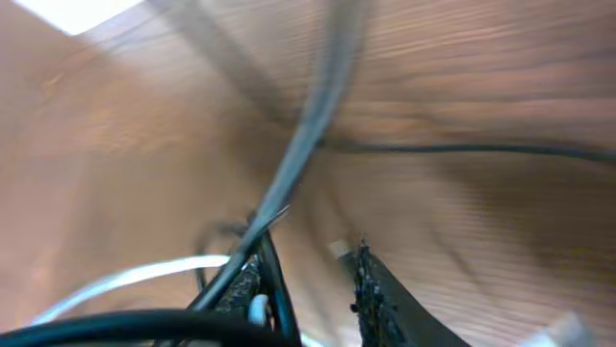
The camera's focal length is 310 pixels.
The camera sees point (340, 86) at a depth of 29.9 centimeters.
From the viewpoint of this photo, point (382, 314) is 6.4 centimeters away.
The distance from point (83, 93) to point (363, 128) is 66.2 centimeters.
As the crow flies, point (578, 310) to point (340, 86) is 23.4 centimeters.
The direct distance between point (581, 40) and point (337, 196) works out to 19.8 centimeters.
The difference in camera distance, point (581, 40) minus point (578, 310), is 4.1 centimeters.
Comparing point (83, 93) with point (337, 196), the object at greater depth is point (83, 93).
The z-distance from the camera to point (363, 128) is 27.0 centimeters.
